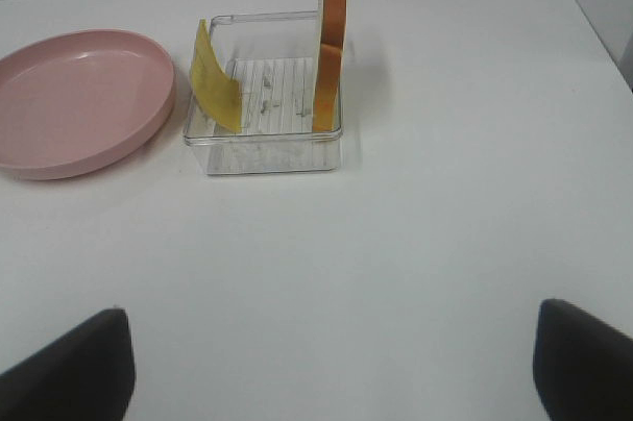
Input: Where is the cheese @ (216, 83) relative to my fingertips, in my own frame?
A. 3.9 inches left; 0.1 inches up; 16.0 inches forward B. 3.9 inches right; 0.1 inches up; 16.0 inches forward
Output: A. 3.9 inches left; 0.1 inches up; 16.0 inches forward
